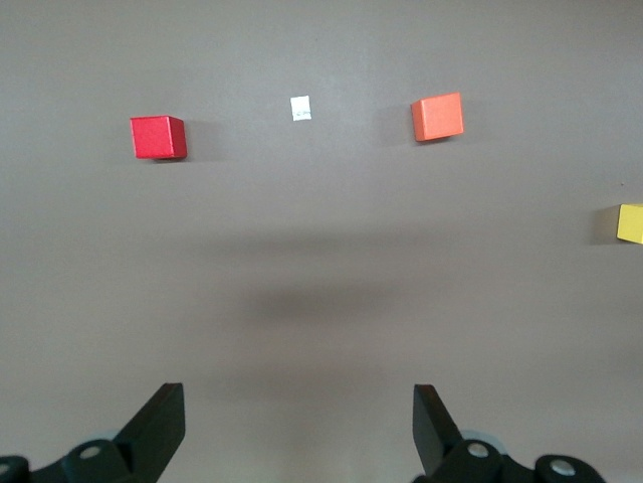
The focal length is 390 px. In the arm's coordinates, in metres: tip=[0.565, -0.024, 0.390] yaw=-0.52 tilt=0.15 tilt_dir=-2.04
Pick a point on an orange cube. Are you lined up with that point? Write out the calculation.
Orange cube: pixel (438, 118)
Spot straight below the gripper: (314, 222)
Gap right in the image ~ 0.156 m
Gap up in the image ~ 0.136 m
Image right, in the arm's axes = (cos(yaw), sin(yaw)) = (cos(-0.52), sin(-0.52)) = (0.868, -0.497)
Image up, in the arm's axes = (-sin(yaw), cos(yaw)) = (0.497, 0.868)
Move = gap right * image right + gap up * image up = 0.156 * (0.868, -0.497) + 0.136 * (0.497, 0.868) = (0.203, 0.041) m
Target = tip + move = (0.565, -0.024) + (0.203, 0.041) = (0.768, 0.017) m
Distance to move = sqrt(0.203**2 + 0.041**2) = 0.207 m
Lined up (within 0.02 m)? 0.207 >= 0.02, so no
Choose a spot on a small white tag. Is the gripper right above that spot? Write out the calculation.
Small white tag: pixel (299, 107)
Spot straight below the gripper: (314, 222)
Gap right in the image ~ -0.016 m
Gap up in the image ~ 0.155 m
Image right, in the arm's axes = (cos(yaw), sin(yaw)) = (cos(-0.52), sin(-0.52)) = (0.868, -0.497)
Image up, in the arm's axes = (-sin(yaw), cos(yaw)) = (0.497, 0.868)
Move = gap right * image right + gap up * image up = -0.016 * (0.868, -0.497) + 0.155 * (0.497, 0.868) = (0.063, 0.142) m
Target = tip + move = (0.565, -0.024) + (0.063, 0.142) = (0.628, 0.118) m
Distance to move = sqrt(0.063**2 + 0.142**2) = 0.155 m
Lined up (within 0.02 m)? 0.155 >= 0.02, so no
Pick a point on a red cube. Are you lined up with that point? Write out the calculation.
Red cube: pixel (158, 139)
Spot straight below the gripper: (314, 222)
Gap right in the image ~ -0.192 m
Gap up in the image ~ 0.117 m
Image right, in the arm's axes = (cos(yaw), sin(yaw)) = (cos(-0.52), sin(-0.52)) = (0.868, -0.497)
Image up, in the arm's axes = (-sin(yaw), cos(yaw)) = (0.497, 0.868)
Move = gap right * image right + gap up * image up = -0.192 * (0.868, -0.497) + 0.117 * (0.497, 0.868) = (-0.109, 0.197) m
Target = tip + move = (0.565, -0.024) + (-0.109, 0.197) = (0.456, 0.173) m
Distance to move = sqrt((-0.109)**2 + 0.197**2) = 0.225 m
Lined up (within 0.02 m)? 0.225 >= 0.02, so no
